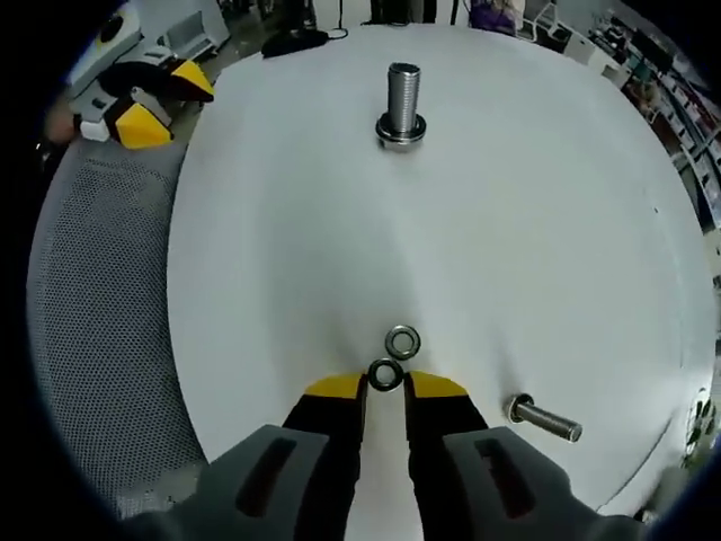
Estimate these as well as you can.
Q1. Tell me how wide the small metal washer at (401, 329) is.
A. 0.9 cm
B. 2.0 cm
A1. B. 2.0 cm

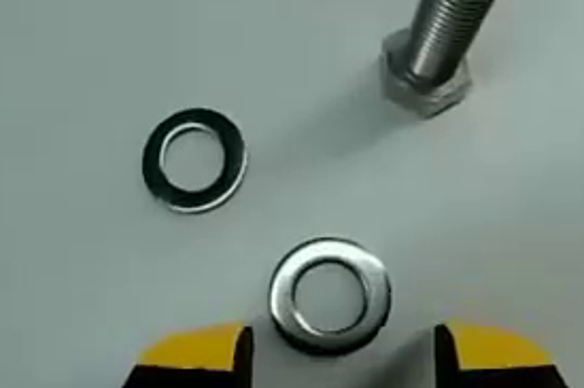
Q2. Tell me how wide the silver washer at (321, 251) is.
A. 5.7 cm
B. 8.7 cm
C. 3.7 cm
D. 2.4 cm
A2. C. 3.7 cm

